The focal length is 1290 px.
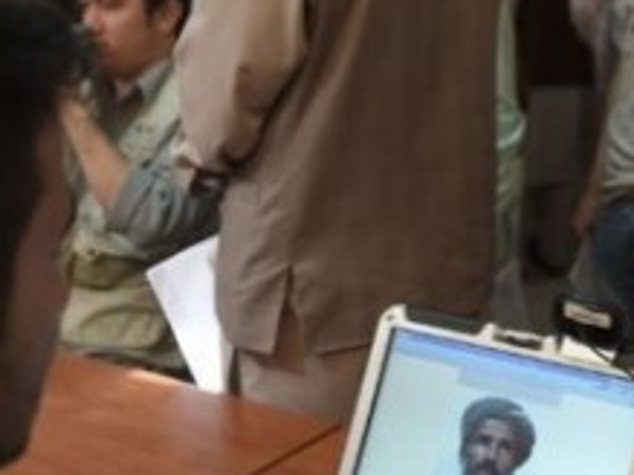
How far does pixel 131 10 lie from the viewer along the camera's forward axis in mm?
2588

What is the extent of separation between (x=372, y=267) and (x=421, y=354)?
2.46 ft

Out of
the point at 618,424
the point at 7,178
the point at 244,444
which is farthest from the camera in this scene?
the point at 244,444

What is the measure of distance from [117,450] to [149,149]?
91cm

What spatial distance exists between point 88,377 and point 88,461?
32 cm

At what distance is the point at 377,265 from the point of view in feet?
6.44

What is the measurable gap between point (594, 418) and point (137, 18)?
171 cm

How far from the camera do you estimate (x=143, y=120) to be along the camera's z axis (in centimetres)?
253

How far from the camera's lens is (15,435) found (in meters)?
0.77

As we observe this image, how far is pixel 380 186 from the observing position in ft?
6.41

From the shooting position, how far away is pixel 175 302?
213 cm

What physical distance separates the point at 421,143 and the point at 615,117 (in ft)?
2.71

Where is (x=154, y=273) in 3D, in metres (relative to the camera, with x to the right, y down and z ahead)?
(-0.26, 0.06, 2.13)

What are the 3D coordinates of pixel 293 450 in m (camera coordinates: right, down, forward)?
(-0.03, 0.27, 1.66)

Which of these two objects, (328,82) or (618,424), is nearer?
(618,424)

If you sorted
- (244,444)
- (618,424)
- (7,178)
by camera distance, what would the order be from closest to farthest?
(7,178) < (618,424) < (244,444)

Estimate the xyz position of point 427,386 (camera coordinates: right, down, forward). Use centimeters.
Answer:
(10, 14, 120)

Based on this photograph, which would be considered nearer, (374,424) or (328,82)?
(374,424)

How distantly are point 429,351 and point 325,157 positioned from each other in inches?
28.9

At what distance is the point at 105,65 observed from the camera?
255 cm

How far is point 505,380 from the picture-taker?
1.15 m

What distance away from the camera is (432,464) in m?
1.18
